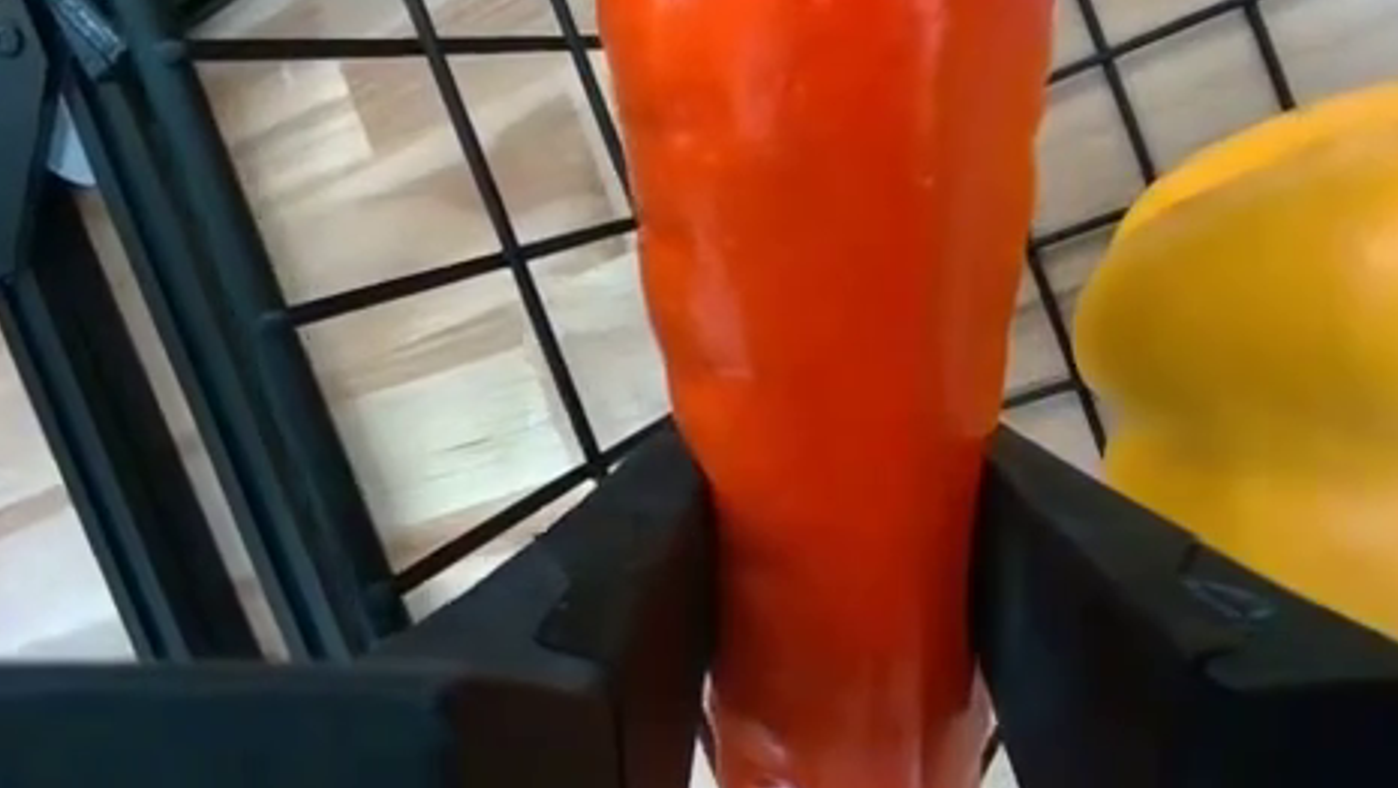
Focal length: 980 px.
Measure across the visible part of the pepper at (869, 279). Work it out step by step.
Physical size ≈ 3.2 cm
Edges: (644, 279), (1014, 279)
Apparent size = 1014 - 644 = 370 px
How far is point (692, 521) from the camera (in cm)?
8.2
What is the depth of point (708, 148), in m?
0.076
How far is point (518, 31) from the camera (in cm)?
22.2
